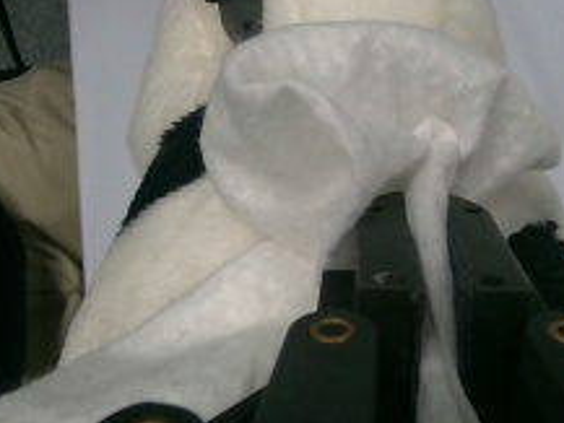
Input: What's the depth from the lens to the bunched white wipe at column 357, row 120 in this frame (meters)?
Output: Roughly 0.112 m
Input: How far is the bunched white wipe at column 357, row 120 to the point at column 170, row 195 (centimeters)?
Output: Roughly 5.1 cm
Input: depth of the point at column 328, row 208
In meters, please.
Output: Roughly 0.105 m
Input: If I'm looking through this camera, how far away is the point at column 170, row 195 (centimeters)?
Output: Roughly 13.9 cm
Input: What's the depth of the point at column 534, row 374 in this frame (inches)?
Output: Roughly 2.5 in
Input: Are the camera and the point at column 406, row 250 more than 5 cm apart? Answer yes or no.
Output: Yes
